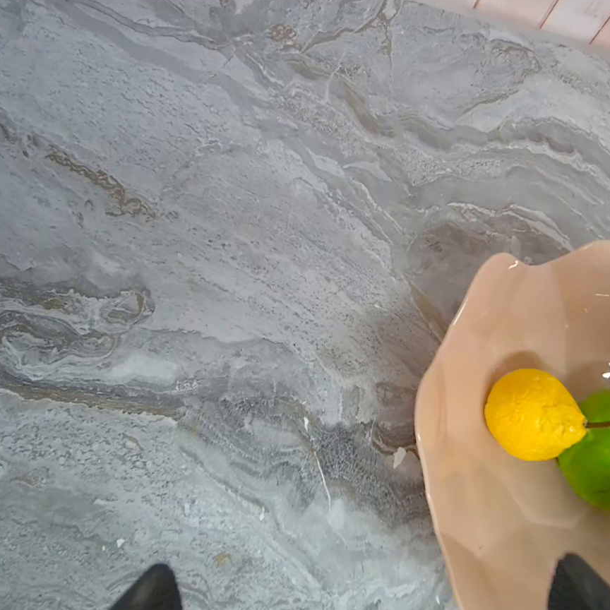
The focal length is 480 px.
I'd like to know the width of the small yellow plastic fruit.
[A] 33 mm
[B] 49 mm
[B]
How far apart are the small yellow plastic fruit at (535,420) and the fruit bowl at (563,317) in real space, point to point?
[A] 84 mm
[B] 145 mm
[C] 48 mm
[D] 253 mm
[A]
